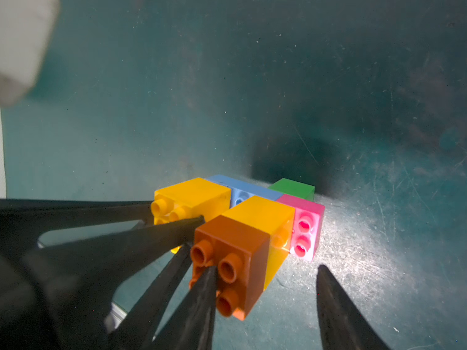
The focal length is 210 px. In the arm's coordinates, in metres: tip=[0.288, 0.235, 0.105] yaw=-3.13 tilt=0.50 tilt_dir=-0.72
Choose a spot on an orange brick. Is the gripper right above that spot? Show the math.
Orange brick: pixel (232, 251)
Going straight down, the gripper lands at: (261, 280)
Offset right in the picture ≈ -0.008 m
Offset up in the picture ≈ 0.019 m
Picture right, in the arm's axes = (cos(yaw), sin(yaw)) = (cos(-3.13), sin(-3.13)) = (-1.000, -0.012)
Picture up, in the arm's axes = (-sin(yaw), cos(yaw)) = (0.012, -1.000)
Move = offset right × picture right + offset up × picture up = -0.008 × (-1.000, -0.012) + 0.019 × (0.012, -1.000) = (0.008, -0.019) m
Goal = tip + move = (0.288, 0.235) + (0.008, -0.019) = (0.296, 0.216) m
Distance to move = √(0.008² + (-0.019)²) = 0.021 m
Lined up (within 0.02 m)? 0.021 ≥ 0.02, so no
